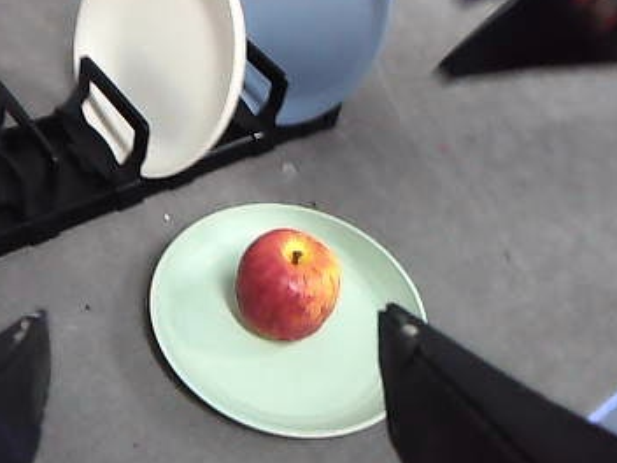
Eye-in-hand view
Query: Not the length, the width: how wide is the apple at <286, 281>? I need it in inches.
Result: 2.8 inches
